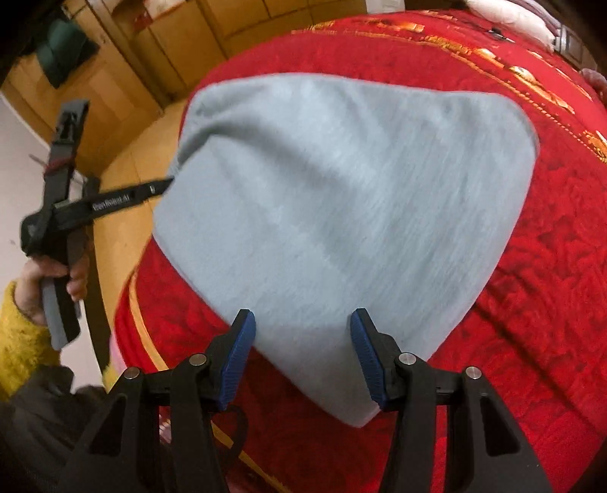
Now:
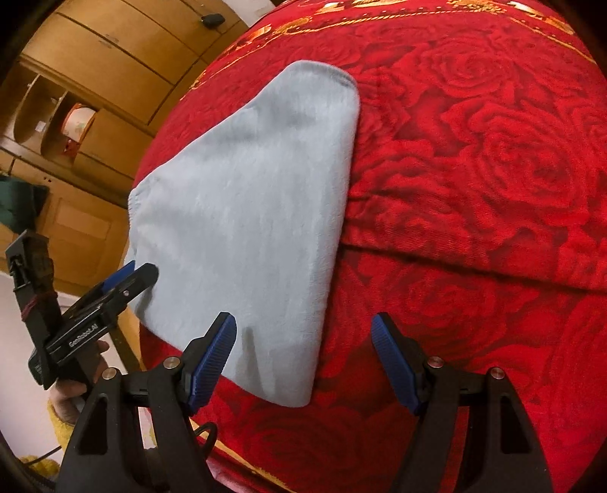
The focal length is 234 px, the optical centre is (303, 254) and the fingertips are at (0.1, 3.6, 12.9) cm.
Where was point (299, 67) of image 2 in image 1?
[511, 109]
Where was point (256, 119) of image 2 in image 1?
[441, 114]
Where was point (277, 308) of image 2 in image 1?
[404, 321]
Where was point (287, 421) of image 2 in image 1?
[327, 436]
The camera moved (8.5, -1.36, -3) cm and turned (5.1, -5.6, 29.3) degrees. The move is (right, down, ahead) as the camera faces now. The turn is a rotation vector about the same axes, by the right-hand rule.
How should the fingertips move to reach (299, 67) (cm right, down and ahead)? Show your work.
In image 1: (511, 109)
Lens distortion: too large to triangulate
Estimated depth ≈ 11.8 cm
Right of the camera ≈ -0.3 cm
Down from the camera ≈ -12.4 cm
Offset = (right, down, depth) - fingertips = (-0.3, -12.4, 11.8) - (0.1, 3.6, 12.9) = (-0.4, -16.0, -1.1) cm
Is that point where the fingertips would close? no
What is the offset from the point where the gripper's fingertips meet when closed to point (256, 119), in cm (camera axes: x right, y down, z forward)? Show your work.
In image 1: (441, 114)
Lens distortion: too large to triangulate
Estimated depth ≈ 15.2 cm
Right of the camera ≈ -3.6 cm
Down from the camera ≈ -10.1 cm
Offset = (right, down, depth) - fingertips = (-3.6, -10.1, 15.2) - (0.1, 3.6, 12.9) = (-3.7, -13.7, 2.3) cm
Is that point where the fingertips would close? no
